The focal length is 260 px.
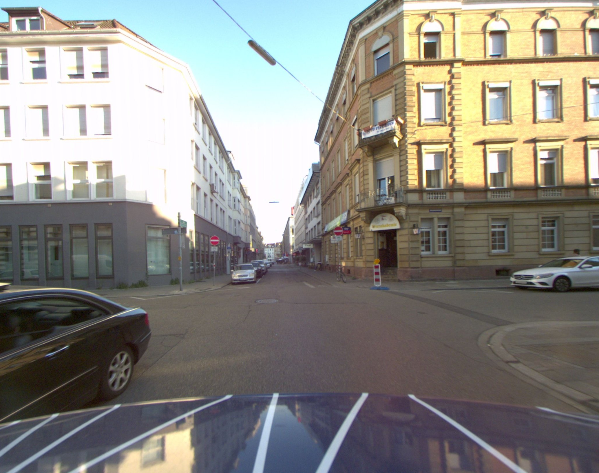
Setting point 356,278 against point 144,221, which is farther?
point 356,278

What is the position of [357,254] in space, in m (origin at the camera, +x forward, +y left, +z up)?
(19.98, -4.17, -1.42)

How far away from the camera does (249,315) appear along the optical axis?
24.7ft

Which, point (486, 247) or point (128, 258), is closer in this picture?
point (128, 258)

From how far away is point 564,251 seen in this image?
54.7ft

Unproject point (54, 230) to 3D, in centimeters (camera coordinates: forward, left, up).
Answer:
(1537, 1547, 41)

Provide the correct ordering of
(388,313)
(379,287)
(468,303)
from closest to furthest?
(388,313) → (468,303) → (379,287)

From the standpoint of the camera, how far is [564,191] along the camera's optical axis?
16.9m

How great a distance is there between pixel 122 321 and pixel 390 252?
56.0 feet

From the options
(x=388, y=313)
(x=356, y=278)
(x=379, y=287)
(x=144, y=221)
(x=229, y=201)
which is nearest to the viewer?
(x=388, y=313)

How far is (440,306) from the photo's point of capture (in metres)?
9.00

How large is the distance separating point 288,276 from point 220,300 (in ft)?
56.6

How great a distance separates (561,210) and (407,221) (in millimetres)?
8882

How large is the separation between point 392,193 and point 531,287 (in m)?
8.30

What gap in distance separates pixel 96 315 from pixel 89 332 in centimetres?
23

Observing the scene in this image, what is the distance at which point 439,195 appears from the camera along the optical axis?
1614cm

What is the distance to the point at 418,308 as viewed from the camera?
342 inches

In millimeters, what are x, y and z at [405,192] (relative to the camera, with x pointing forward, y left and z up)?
(16064, -5942, 2434)

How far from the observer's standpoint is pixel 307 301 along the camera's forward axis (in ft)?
31.9

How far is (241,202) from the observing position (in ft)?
154

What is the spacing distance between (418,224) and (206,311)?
12803mm

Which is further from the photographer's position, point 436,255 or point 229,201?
point 229,201

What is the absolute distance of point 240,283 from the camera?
1915 cm
